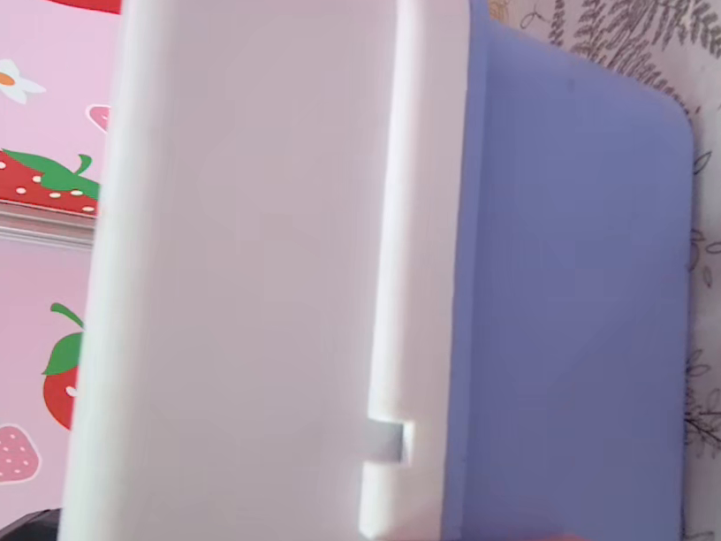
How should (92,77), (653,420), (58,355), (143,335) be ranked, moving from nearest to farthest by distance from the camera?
1. (143,335)
2. (653,420)
3. (92,77)
4. (58,355)

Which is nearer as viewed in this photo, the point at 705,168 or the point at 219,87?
the point at 219,87

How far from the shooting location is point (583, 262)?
122 millimetres

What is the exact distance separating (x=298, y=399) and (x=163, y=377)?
0.070 ft

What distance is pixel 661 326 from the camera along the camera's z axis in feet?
0.42

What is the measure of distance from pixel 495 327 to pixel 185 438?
0.188 ft

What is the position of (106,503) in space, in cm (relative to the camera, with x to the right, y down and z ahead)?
(-3.9, 3.4, 9.4)

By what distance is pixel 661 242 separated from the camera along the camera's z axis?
0.432 feet

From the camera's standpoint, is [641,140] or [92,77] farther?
[92,77]

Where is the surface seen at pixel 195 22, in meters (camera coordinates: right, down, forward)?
(-0.027, -0.038, 0.109)

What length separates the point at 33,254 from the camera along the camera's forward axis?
2.763 ft

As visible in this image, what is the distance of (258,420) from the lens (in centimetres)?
9.9

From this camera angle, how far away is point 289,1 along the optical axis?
0.11 metres

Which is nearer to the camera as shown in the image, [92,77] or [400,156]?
[400,156]

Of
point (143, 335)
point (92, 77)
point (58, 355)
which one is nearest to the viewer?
point (143, 335)

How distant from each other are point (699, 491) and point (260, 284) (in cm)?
10.8

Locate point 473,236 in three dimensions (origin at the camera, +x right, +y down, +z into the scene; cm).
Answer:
(2.1, -0.5, 10.8)

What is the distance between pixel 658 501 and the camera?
0.12 metres

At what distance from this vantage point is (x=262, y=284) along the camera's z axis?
0.10 meters

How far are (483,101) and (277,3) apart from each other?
40 mm

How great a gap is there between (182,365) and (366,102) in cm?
5.4

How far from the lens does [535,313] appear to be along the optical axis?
0.378 ft
